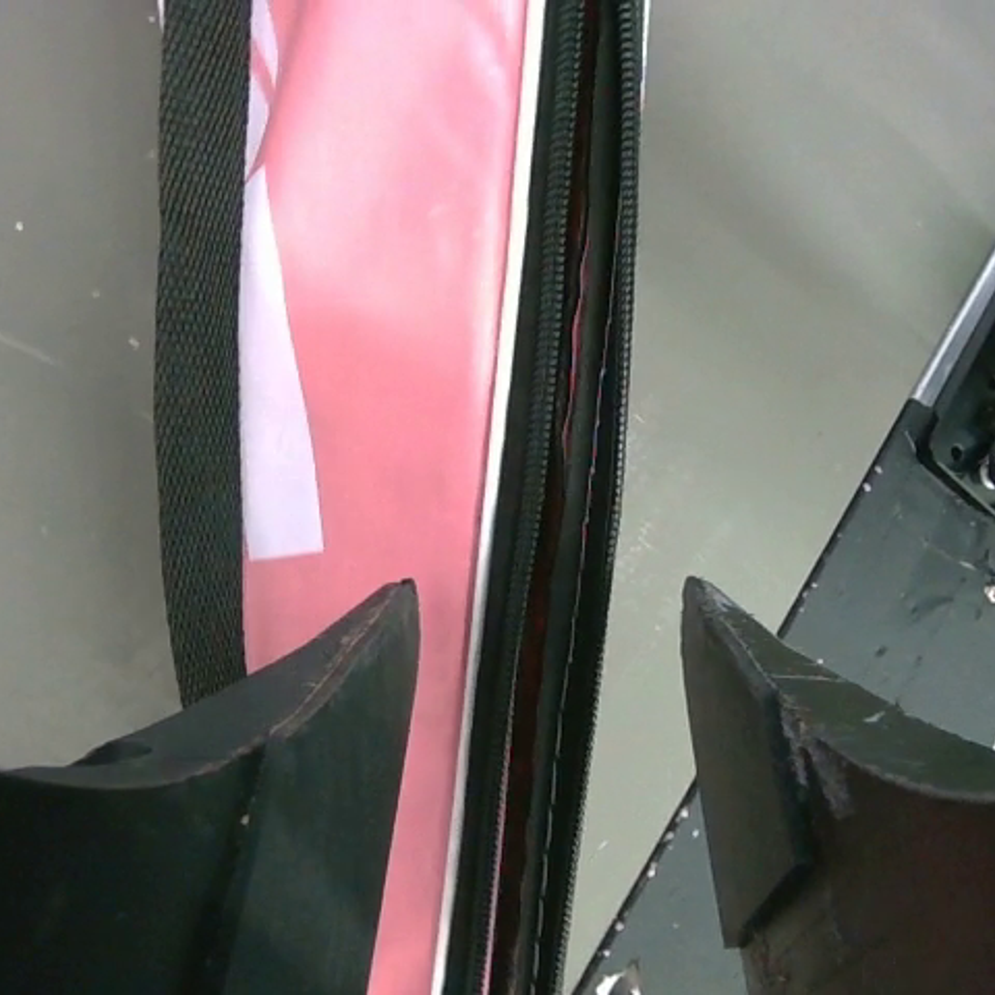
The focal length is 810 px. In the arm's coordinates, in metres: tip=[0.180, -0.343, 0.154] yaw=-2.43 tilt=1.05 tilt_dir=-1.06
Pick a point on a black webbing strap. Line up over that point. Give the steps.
Black webbing strap: at (206, 40)
Where the gripper would land: (527, 603)
Error right in the image ≈ -0.066 m
Error up in the image ≈ 0.109 m
Image right, in the arm's axes = (cos(yaw), sin(yaw)) = (cos(-2.43), sin(-2.43)) = (-0.757, -0.653)
Image up, in the arm's axes = (-sin(yaw), cos(yaw)) = (0.653, -0.757)
Move = error right × image right + error up × image up = -0.066 × (-0.757, -0.653) + 0.109 × (0.653, -0.757) = (0.121, -0.039) m
Target = tip + move = (0.180, -0.343) + (0.121, -0.039) = (0.301, -0.382) m
Length of the move = √(0.121² + (-0.039)²) = 0.127 m
Lined up before the move (within 0.02 m)? 0.127 ≥ 0.02, so no
